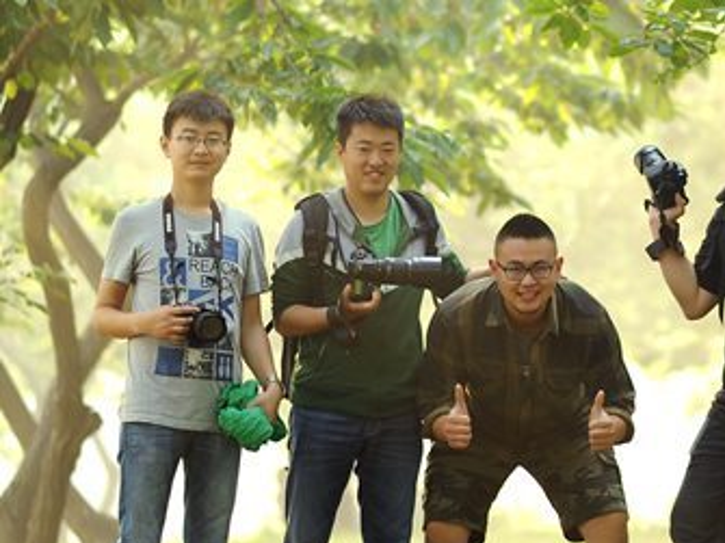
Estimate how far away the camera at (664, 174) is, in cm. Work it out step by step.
Edge pixels: (646, 145), (673, 207)
Real size ≈ 19.7 cm
Size in pixels = √((673 − 646)² + (207 − 145)²) = 68 px
Focal length ≈ 2560 px
Depth = focal length × real size / size in pixels = 2560 × 19.7 / 68 = 741.6 cm
